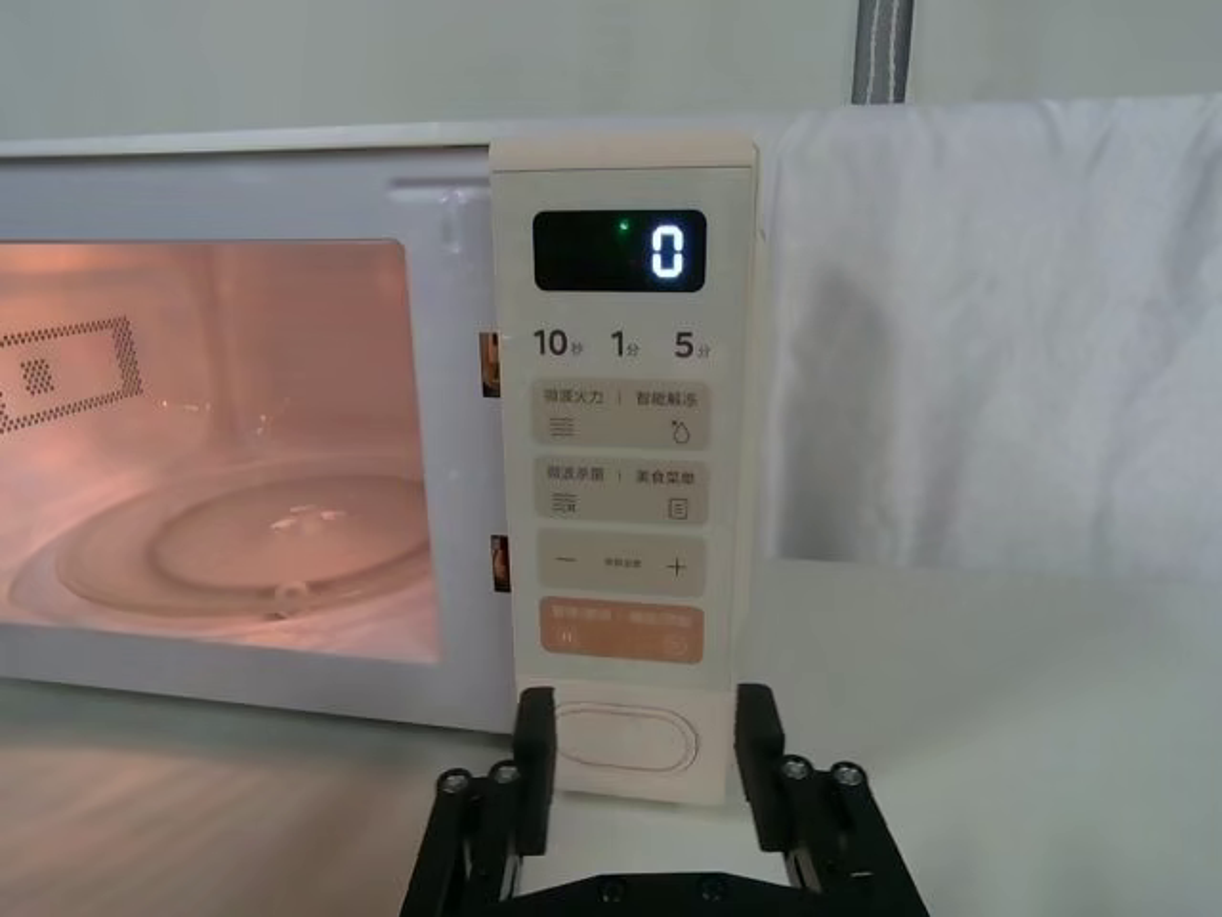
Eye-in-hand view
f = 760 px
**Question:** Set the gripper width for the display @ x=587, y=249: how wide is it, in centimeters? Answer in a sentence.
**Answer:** The breadth of the display @ x=587, y=249 is about 2.3 centimeters.

